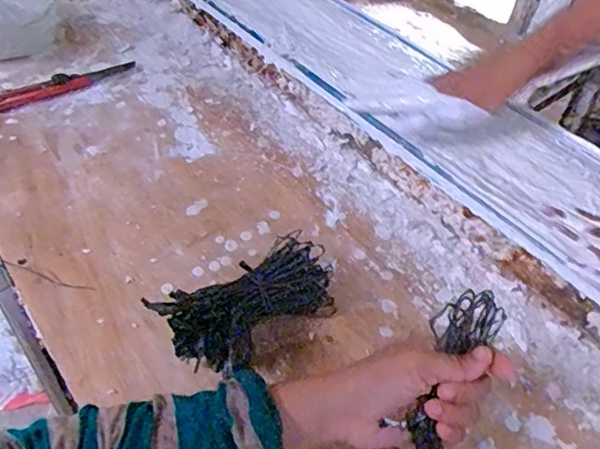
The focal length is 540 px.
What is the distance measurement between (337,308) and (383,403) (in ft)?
0.489

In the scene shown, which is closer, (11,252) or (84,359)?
(84,359)

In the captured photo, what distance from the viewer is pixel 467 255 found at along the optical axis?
22.16 inches

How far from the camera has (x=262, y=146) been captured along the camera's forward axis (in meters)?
0.649

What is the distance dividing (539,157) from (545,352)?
0.705ft

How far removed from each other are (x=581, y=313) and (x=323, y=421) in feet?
0.946

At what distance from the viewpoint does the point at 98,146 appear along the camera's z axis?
2.011 ft

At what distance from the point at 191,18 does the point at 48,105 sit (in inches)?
10.94

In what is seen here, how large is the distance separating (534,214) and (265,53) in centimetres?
38.6

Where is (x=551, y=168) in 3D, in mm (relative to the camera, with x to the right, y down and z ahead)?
(269, -60, 578)

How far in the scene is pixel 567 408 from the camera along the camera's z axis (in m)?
0.461

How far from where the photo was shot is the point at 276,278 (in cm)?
45.8

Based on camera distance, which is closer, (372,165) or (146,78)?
(372,165)

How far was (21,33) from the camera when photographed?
70.3 cm

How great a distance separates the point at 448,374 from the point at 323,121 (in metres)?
0.404

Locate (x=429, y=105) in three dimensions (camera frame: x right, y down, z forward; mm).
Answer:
(138, -128, 571)

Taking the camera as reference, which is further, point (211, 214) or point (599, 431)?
point (211, 214)

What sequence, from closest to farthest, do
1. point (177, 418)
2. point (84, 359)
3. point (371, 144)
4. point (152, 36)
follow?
point (177, 418)
point (84, 359)
point (371, 144)
point (152, 36)

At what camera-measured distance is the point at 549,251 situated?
1.620 ft

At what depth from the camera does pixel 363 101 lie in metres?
0.629

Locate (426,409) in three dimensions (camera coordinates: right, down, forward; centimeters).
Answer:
(8.4, 12.3, 36.2)

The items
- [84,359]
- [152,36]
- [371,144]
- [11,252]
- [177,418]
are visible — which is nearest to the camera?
[177,418]

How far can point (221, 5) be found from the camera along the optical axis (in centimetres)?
76.4
